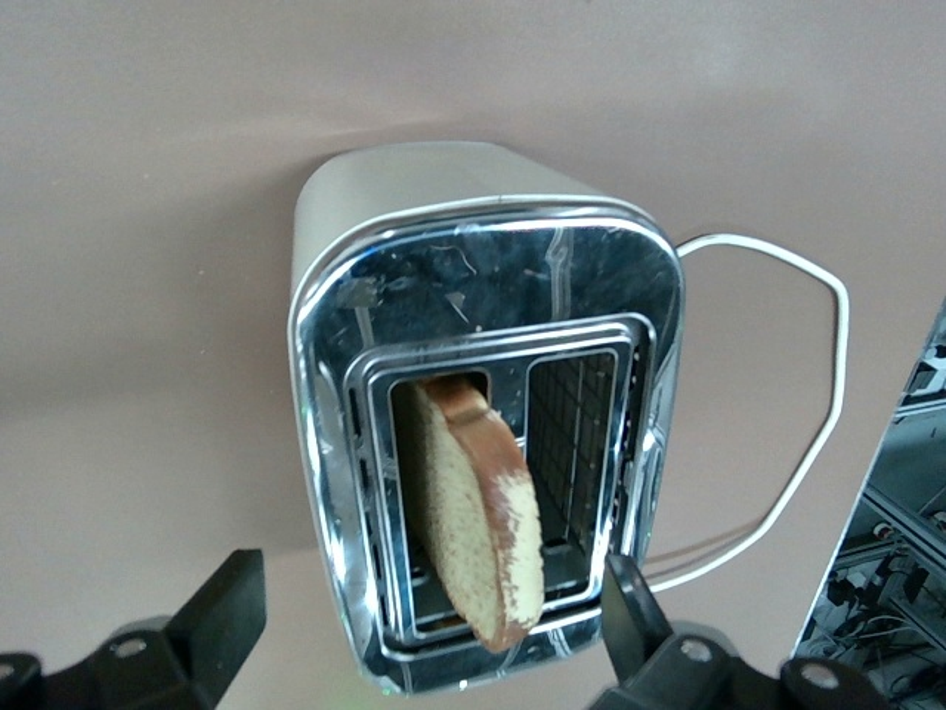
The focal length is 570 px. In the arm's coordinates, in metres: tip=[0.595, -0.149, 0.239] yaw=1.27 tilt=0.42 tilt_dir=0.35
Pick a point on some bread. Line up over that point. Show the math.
Bread: pixel (470, 509)
Going straight down, the gripper lands at: (403, 446)
Error right in the image ~ 0.019 m
Error up in the image ~ -0.013 m
Image right, in the arm's axes = (cos(yaw), sin(yaw)) = (cos(1.27), sin(1.27)) = (0.296, 0.955)
Image up, in the arm's axes = (-sin(yaw), cos(yaw)) = (-0.955, 0.296)
Move = error right * image right + error up * image up = 0.019 * (0.296, 0.955) + (-0.013) * (-0.955, 0.296) = (0.018, 0.014) m
Goal = tip + move = (0.595, -0.149) + (0.018, 0.014) = (0.613, -0.135) m
Distance to move = sqrt(0.018**2 + 0.014**2) = 0.023 m
Lined up before the move (within 0.02 m)? 0.023 >= 0.02, so no
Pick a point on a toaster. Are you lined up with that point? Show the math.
Toaster: pixel (444, 194)
Going straight down, the gripper lands at: (403, 446)
Error right in the image ~ 0.023 m
Error up in the image ~ 0.089 m
Image right, in the arm's axes = (cos(yaw), sin(yaw)) = (cos(1.27), sin(1.27)) = (0.296, 0.955)
Image up, in the arm's axes = (-sin(yaw), cos(yaw)) = (-0.955, 0.296)
Move = error right * image right + error up * image up = 0.023 * (0.296, 0.955) + 0.089 * (-0.955, 0.296) = (-0.078, 0.048) m
Goal = tip + move = (0.595, -0.149) + (-0.078, 0.048) = (0.517, -0.101) m
Distance to move = sqrt((-0.078)**2 + 0.048**2) = 0.092 m
Lined up (within 0.02 m)? 0.092 >= 0.02, so no
